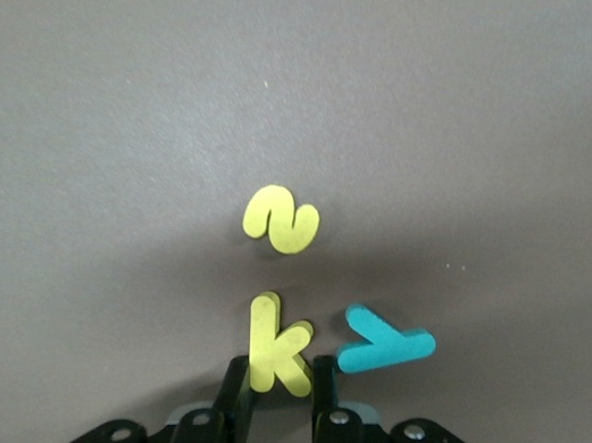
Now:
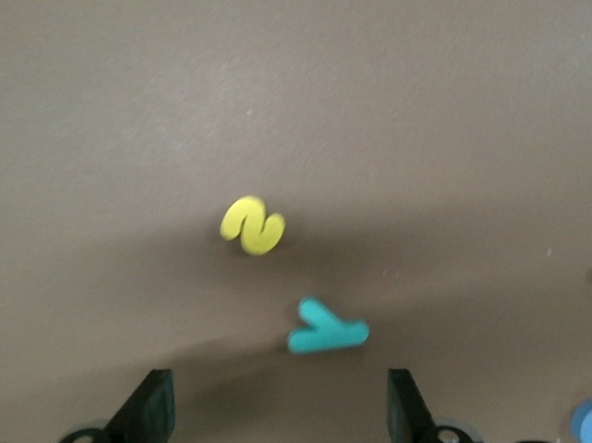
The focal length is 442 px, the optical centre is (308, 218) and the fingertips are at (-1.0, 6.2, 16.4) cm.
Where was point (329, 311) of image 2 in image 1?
[383, 321]
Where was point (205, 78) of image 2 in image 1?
[209, 51]
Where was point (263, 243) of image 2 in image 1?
[295, 240]
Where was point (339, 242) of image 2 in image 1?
[387, 233]
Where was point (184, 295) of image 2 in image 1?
[207, 311]
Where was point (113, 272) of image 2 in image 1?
[119, 289]
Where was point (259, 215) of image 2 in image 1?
[287, 206]
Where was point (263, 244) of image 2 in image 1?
[295, 241]
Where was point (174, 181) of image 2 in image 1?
[182, 175]
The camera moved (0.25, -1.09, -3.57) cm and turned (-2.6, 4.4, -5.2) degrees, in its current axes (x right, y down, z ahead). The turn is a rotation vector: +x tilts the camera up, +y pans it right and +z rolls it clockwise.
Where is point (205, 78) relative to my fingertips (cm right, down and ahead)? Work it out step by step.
Match in image 1: (209, 51)
Lens distortion: small
Corrected for the turn = (209, 51) rotated by (2.6, -4.4, 5.2) degrees = (188, 14)
Disparity in y = 14 − 78 = -64 px
Pixels from centre = 14 − 218 = -204 px
Depth = (focal length × move down − pixels from centre × move ahead) / disparity = (442 × (-1.09) − (-204) × (-3.57)) / (-64) = (-481.78 − 728.28) / (-64) = -1210.06 / (-64) = 18.9 cm
Right of the camera = (x − centre x) × depth / focal length = (205 − 308) × 18.9 / 442 = -4.4 cm
Down from the camera = (y − centre y) × depth / focal length = (78 − 218) × 18.9 / 442 = -6.0 cm
From the fingertips = (right, down, depth) − fingertips = (-4.4, -6.0, 18.9) − (-1.0, 6.2, 16.4) = (-3.4, -12.2, 2.5) cm
Is that point where the fingertips would close? no
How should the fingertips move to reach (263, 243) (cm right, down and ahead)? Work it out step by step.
Match in image 1: (295, 240)
Lens distortion: small
Corrected for the turn = (295, 240) rotated by (2.6, -4.4, 5.2) degrees = (260, 217)
Disparity in y = 217 − 243 = -26 px
Pixels from centre = 217 − 218 = -1 px
Depth = (focal length × move down − pixels from centre × move ahead) / disparity = (442 × (-1.09) − (-1) × (-3.57)) / (-26) = (-481.78 − 3.57) / (-26) = -485.35 / (-26) = 18.7 cm
Right of the camera = (x − centre x) × depth / focal length = (263 − 308) × 18.7 / 442 = -1.9 cm
Down from the camera = (y − centre y) × depth / focal length = (243 − 218) × 18.7 / 442 = 1.1 cm
From the fingertips = (right, down, depth) − fingertips = (-1.9, 1.1, 18.7) − (-1.0, 6.2, 16.4) = (-0.9, -5.1, 2.3) cm
Is that point where the fingertips would close? no
